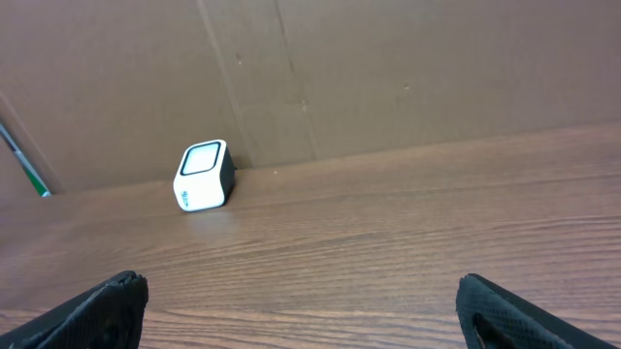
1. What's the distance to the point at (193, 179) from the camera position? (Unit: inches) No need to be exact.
About 22 in.
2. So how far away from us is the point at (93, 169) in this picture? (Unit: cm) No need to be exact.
About 84 cm.
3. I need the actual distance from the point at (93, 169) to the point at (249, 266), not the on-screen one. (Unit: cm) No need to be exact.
About 68 cm.
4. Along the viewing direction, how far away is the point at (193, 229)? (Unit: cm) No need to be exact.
About 52 cm.
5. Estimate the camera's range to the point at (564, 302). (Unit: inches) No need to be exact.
About 10 in.
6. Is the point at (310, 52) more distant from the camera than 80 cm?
No.
